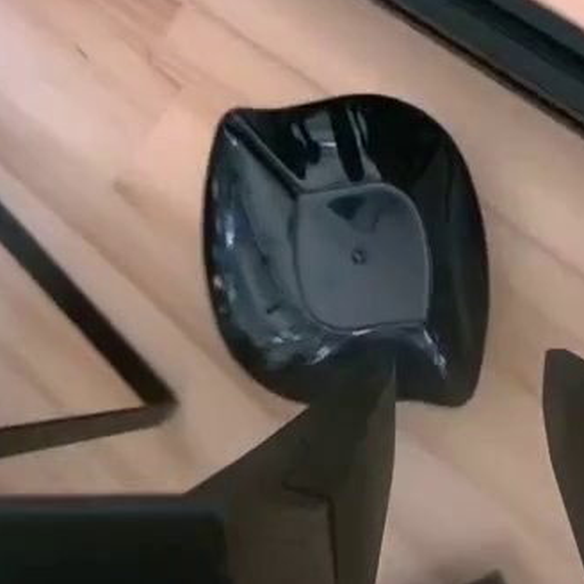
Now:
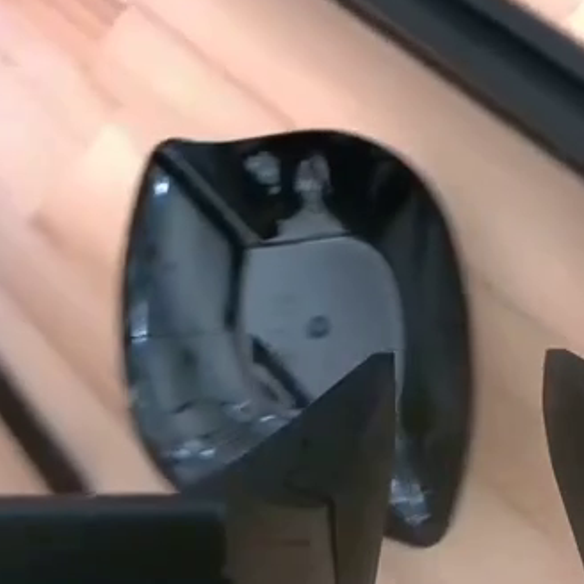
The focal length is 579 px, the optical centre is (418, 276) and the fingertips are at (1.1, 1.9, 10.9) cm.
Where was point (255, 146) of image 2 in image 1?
[303, 113]
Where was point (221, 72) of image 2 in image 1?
[267, 52]
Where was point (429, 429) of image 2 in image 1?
[455, 328]
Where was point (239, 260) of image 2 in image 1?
[294, 202]
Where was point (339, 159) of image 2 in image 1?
[375, 122]
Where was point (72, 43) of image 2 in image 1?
[136, 36]
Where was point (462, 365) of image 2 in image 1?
[481, 284]
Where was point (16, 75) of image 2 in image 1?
[89, 65]
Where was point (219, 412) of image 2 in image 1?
[297, 314]
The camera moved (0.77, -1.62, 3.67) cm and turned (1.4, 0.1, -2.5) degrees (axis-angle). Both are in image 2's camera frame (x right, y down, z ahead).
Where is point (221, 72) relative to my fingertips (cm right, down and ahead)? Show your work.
Same point in image 1: (267, 52)
Lens distortion: small
With the camera's turn undone = (267, 52) rotated by (-1.4, -0.1, 2.5) degrees = (277, 62)
Disparity in x = 277 - 221 = 56 px
Pixels from centre = 277 - 418 = -141 px
Depth = (focal length · move right - pixels from centre · move ahead) / disparity = (579 · 0.77 - (-141) · 3.67) / 56 = (445.83 - (-517.47)) / 56 = 963.3 / 56 = 17.2 cm
Right of the camera = (x - centre x) · depth / focal length = (221 - 418) · 17.2 / 579 = -5.9 cm
Down from the camera = (y - centre y) · depth / focal length = (72 - 276) · 17.2 / 579 = -6.1 cm
From the fingertips = (right, down, depth) - fingertips = (-5.9, -6.1, 17.2) - (1.1, 1.9, 10.9) = (-7.0, -8.0, 6.3) cm
Is that point where the fingertips would close? no
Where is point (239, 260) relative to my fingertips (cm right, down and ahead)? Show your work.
Same point in image 1: (294, 202)
Lens distortion: small
With the camera's turn undone = (294, 202) rotated by (-1.4, -0.1, 2.5) degrees = (296, 211)
Disparity in x = 296 - 239 = 57 px
Pixels from centre = 296 - 418 = -122 px
Depth = (focal length · move right - pixels from centre · move ahead) / disparity = (579 · 0.77 - (-122) · 3.67) / 57 = (445.83 - (-447.74)) / 57 = 893.57 / 57 = 15.7 cm
Right of the camera = (x - centre x) · depth / focal length = (239 - 418) · 15.7 / 579 = -4.9 cm
Down from the camera = (y - centre y) · depth / focal length = (260 - 276) · 15.7 / 579 = -0.4 cm
From the fingertips = (right, down, depth) - fingertips = (-4.9, -0.4, 15.7) - (1.1, 1.9, 10.9) = (-6.0, -2.3, 4.8) cm
Is that point where the fingertips would close? no
